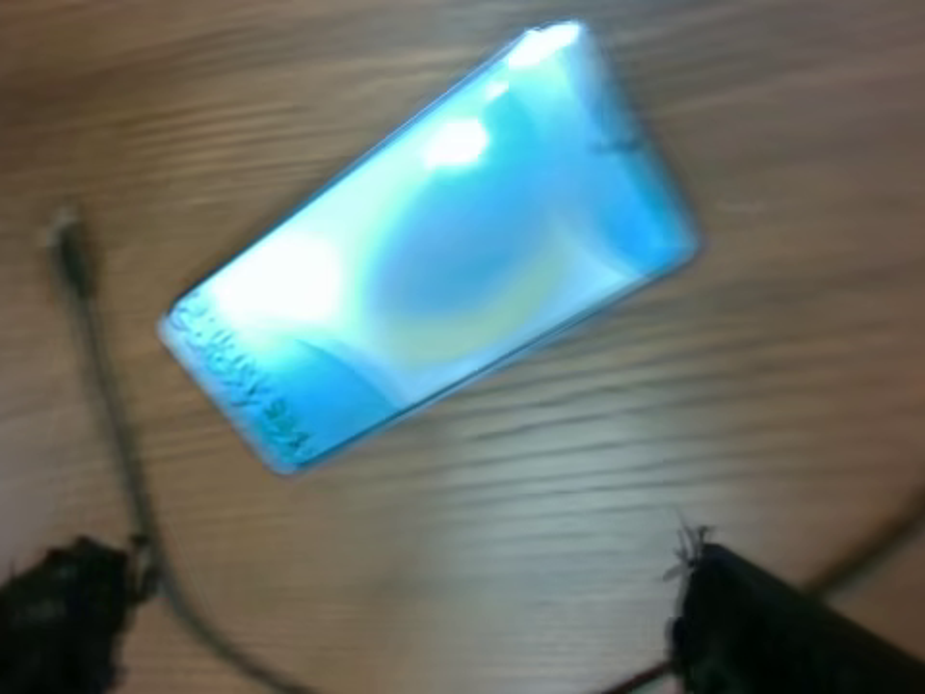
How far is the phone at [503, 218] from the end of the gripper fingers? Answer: 11.3 centimeters
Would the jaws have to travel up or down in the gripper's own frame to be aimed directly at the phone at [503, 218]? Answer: up
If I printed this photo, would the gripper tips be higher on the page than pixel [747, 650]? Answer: yes
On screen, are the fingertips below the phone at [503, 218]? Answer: yes
